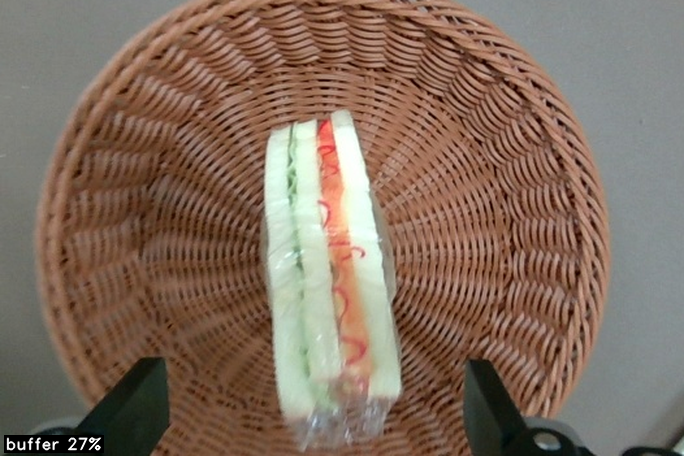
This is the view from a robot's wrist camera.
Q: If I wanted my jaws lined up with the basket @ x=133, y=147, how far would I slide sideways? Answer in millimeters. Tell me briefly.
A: 108 millimeters to the left.
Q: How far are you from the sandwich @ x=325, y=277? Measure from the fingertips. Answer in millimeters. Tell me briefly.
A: 50 millimeters in a straight line.
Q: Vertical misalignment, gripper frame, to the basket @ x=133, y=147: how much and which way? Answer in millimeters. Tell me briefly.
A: 65 millimeters up in the tool frame.
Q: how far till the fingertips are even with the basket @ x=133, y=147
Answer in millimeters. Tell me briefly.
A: Looks like 120 millimeters.
